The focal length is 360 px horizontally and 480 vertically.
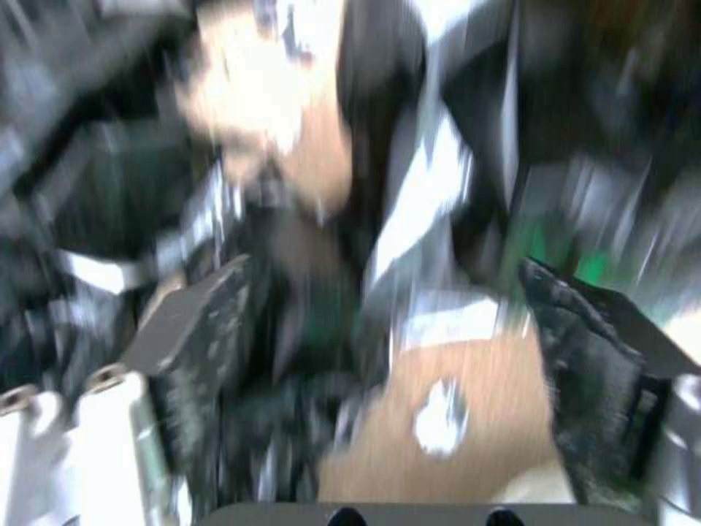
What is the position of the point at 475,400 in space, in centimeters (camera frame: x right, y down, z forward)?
(14.1, 11.6, 41.5)

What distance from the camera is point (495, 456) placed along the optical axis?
0.403 meters

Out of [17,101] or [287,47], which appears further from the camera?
[287,47]

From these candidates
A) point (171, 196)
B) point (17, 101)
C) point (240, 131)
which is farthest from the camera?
point (240, 131)

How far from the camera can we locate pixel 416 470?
39.9 cm

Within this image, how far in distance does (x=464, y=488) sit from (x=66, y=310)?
1.397 ft

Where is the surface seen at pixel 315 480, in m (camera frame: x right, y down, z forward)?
(-0.040, 0.171, 0.383)

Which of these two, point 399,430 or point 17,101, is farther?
point 399,430

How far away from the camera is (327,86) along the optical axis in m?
0.512

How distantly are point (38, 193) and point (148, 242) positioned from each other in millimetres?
100

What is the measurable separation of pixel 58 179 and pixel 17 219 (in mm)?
36

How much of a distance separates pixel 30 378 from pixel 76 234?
10.8 centimetres

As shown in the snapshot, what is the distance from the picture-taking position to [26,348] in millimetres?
322

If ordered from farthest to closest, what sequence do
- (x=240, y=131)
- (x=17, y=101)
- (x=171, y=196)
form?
(x=240, y=131) > (x=171, y=196) > (x=17, y=101)

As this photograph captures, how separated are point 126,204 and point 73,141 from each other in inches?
2.22

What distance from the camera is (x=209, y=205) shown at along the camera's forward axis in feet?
1.390

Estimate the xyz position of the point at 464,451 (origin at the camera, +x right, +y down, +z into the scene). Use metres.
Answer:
(0.124, 0.155, 0.403)

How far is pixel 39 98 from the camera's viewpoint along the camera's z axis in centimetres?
30.1

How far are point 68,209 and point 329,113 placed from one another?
0.316m

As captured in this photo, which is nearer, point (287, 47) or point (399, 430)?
point (399, 430)

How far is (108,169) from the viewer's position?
1.044 ft

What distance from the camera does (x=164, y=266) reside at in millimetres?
392

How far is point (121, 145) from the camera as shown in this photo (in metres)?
0.327
